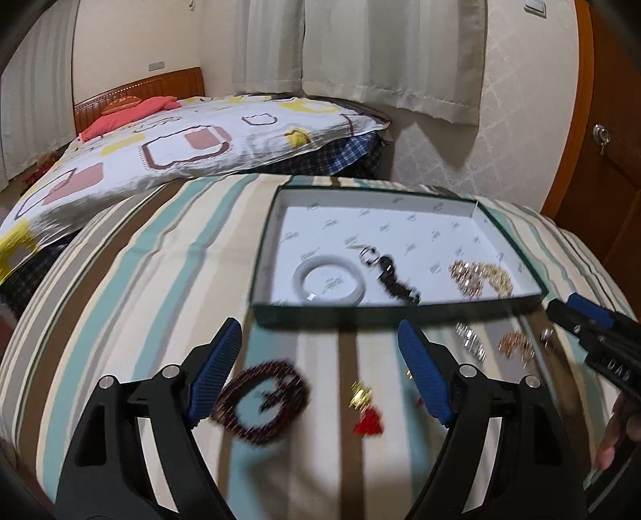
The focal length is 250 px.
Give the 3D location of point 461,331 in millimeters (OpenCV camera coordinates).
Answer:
(137, 72, 205)

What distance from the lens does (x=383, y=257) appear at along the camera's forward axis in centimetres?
26.2

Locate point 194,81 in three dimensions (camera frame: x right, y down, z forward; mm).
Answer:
(-1296, -1823, 1809)

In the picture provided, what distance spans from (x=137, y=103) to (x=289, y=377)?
2310 mm

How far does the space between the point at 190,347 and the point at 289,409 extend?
100 millimetres

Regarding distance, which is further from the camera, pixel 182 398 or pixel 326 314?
pixel 326 314

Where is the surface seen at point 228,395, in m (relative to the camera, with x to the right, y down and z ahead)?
(-0.067, 0.100, 0.150)

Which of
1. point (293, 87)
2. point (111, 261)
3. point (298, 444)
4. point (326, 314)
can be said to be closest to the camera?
point (298, 444)

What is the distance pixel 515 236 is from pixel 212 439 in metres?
0.51

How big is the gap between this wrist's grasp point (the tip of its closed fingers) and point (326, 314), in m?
0.06

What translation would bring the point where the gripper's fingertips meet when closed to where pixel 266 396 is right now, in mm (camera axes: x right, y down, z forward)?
(-39, 66, 26)

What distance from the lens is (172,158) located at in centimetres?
50.5

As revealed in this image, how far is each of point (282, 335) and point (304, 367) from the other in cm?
3.5

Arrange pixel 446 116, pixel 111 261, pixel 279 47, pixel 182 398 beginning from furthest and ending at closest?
pixel 279 47 > pixel 446 116 > pixel 111 261 > pixel 182 398

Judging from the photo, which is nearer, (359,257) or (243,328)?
(243,328)

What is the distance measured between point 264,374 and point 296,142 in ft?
2.28

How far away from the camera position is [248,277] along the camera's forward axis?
0.817 feet

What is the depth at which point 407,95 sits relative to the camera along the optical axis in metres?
0.77

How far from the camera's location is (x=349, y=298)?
232mm

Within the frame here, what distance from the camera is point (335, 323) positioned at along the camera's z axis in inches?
7.88

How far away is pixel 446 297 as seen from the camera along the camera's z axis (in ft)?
0.78

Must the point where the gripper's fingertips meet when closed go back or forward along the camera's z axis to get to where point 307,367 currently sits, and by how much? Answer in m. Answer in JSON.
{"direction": "forward", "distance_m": 0.049}

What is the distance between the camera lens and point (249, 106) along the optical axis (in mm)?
896

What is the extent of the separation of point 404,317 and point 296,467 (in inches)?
5.79

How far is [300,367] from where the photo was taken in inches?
7.08

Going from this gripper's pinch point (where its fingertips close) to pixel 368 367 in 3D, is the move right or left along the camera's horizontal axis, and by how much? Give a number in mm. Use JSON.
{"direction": "right", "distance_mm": 38}

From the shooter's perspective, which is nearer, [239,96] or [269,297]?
[269,297]
